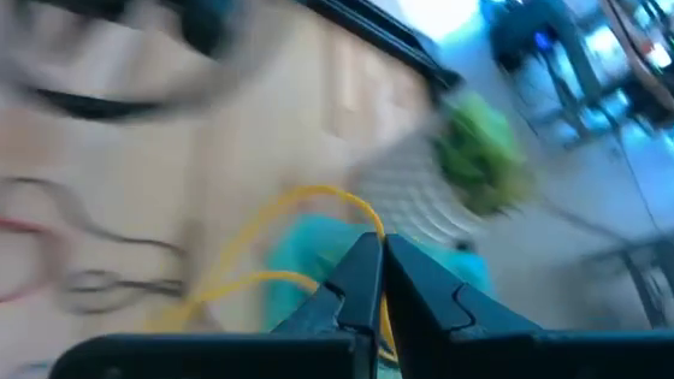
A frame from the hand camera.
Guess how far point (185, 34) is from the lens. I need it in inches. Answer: 9.7 inches
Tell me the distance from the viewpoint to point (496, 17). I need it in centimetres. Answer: 341.6 centimetres
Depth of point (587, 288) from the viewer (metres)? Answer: 2.624 metres
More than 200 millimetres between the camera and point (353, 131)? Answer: Yep
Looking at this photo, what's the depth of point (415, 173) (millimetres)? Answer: 369 millimetres
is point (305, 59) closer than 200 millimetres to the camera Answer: Nope
